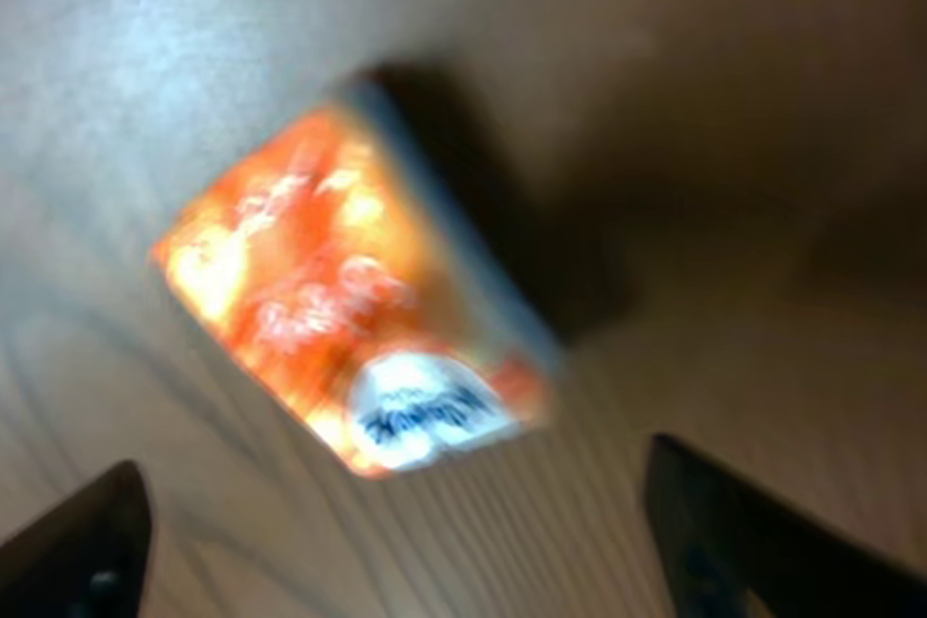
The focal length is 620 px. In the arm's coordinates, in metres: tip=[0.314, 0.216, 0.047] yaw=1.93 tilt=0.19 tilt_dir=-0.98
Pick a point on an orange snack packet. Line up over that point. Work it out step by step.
Orange snack packet: at (334, 273)
Spot straight below the gripper: (404, 390)
Error right in the image ≈ -0.014 m
Error up in the image ≈ 0.022 m
Image right, in the arm's axes = (cos(yaw), sin(yaw)) = (cos(1.93), sin(1.93)) = (-0.352, 0.936)
Image up, in the arm's axes = (-sin(yaw), cos(yaw)) = (-0.936, -0.352)
Move = error right × image right + error up × image up = -0.014 × (-0.352, 0.936) + 0.022 × (-0.936, -0.352) = (-0.016, -0.021) m
Goal = tip + move = (0.314, 0.216) + (-0.016, -0.021) = (0.298, 0.195) m
Length of the move = √((-0.016)² + (-0.021)²) = 0.026 m
Lined up to begin with (within 0.02 m)? 0.026 ≥ 0.02, so no
